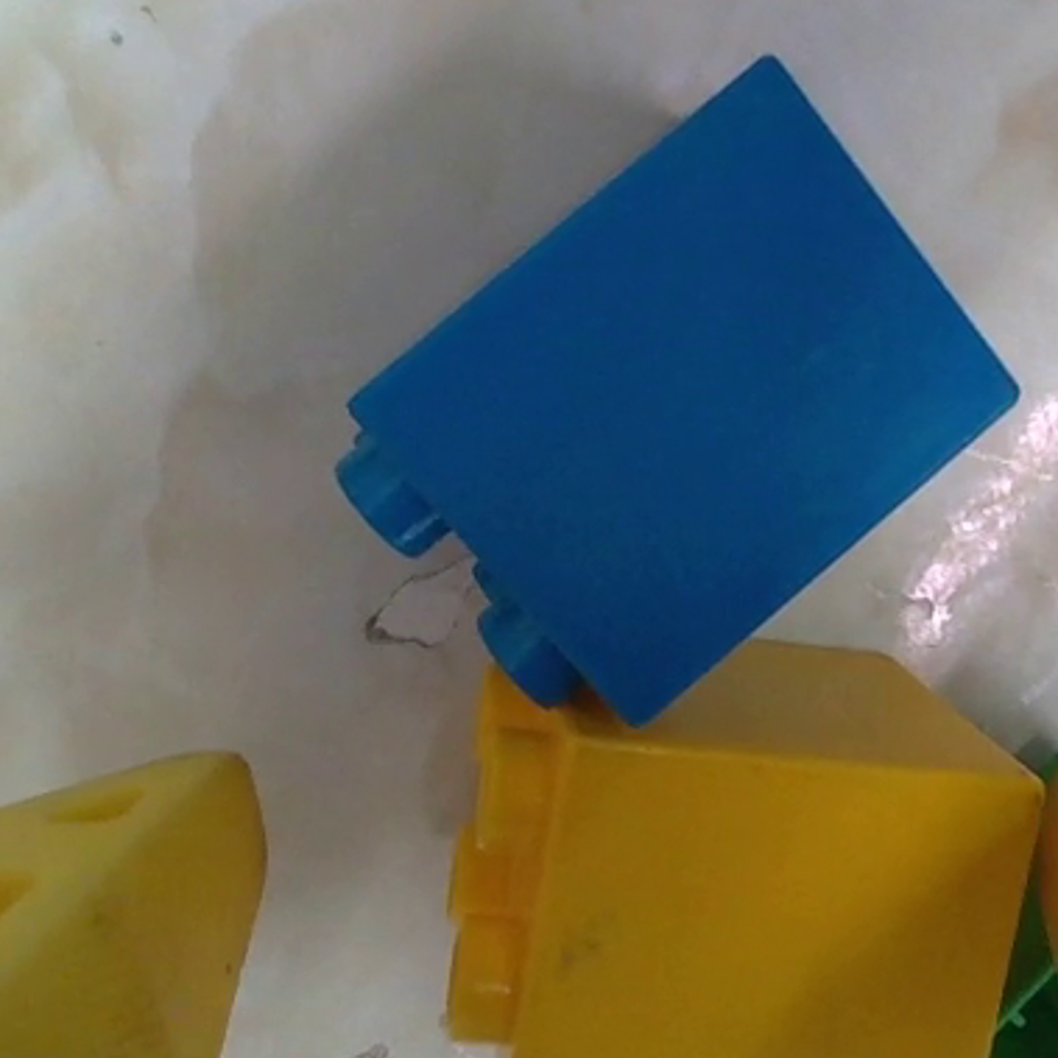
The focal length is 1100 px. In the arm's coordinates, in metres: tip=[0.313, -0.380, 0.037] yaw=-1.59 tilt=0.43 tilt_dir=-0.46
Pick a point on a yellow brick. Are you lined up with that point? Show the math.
Yellow brick: at (732, 866)
Where the gripper would land: (652, 814)
Offset right in the picture ≈ 0.003 m
Offset up in the picture ≈ 0.002 m
Picture right, in the arm's axes = (cos(yaw), sin(yaw)) = (cos(-1.59), sin(-1.59)) = (-0.019, -1.000)
Picture up, in the arm's axes = (-sin(yaw), cos(yaw)) = (1.000, -0.019)
Move = offset right × picture right + offset up × picture up = 0.003 × (-0.019, -1.000) + 0.002 × (1.000, -0.019) = (0.002, -0.003) m
New position = tip + move = (0.313, -0.380) + (0.002, -0.003) = (0.315, -0.383) m
Distance to move = √(0.002² + (-0.003)²) = 0.004 m
Lined up (within 0.02 m)? 0.004 < 0.02, so yes
